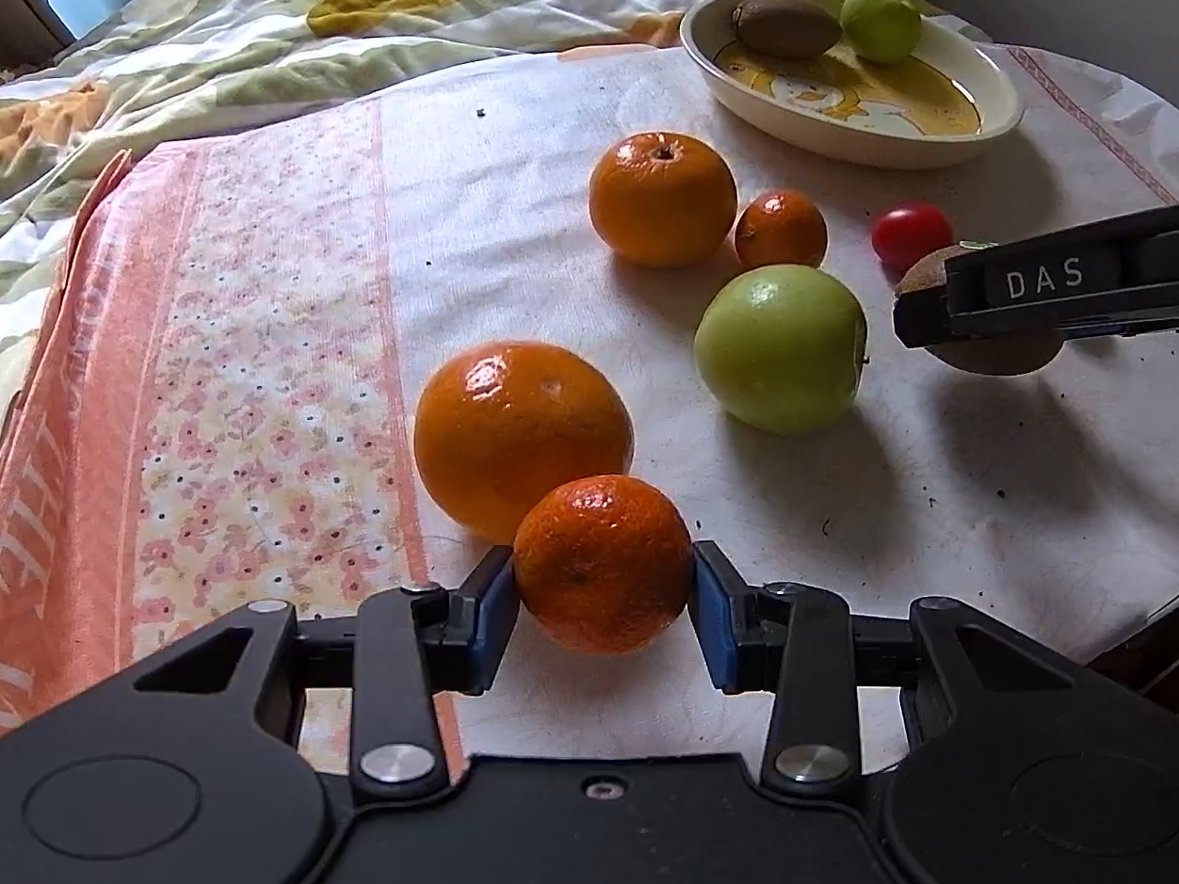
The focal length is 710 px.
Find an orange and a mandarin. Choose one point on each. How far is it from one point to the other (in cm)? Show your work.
Orange: pixel (603, 562), depth ≈ 12.8 cm
Mandarin: pixel (513, 422), depth ≈ 17.7 cm
Gap in the image plane ≈ 3.3 cm
Depth gap = 17.7 - 12.8 = 4.9 cm
Total distance = √(gap in the image plane² + depth gap²) = √(3.3² + 4.9²) = 5.9 cm
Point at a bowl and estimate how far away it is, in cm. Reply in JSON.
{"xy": [927, 111], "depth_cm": 35.5}
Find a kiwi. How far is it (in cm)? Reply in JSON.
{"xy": [775, 23], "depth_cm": 36.2}
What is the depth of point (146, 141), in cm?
69.1
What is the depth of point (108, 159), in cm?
68.1
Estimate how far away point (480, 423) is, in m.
0.18
